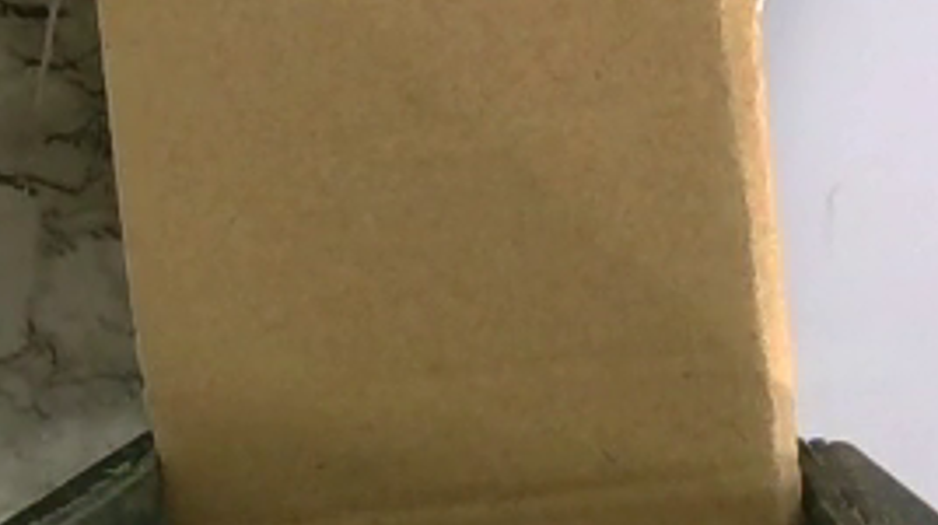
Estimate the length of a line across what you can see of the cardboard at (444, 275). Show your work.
Actual span ≈ 6.0 cm
Endpoints: (139, 306), (772, 242)
Span in the image = √((772 - 139)² + (306 - 242)²) = 636 px
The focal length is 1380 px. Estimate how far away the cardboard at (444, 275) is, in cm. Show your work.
Distance from the camera = focal length · actual span / span in the image = 1380 · 6.0 / 636 = 13.0 cm
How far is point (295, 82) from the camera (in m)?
0.13
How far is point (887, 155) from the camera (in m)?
0.81
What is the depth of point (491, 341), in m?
0.13
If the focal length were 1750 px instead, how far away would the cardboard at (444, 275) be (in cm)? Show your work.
Distance from the camera = focal length · actual span / span in the image = 1750 · 6.0 / 636 = 16.5 cm
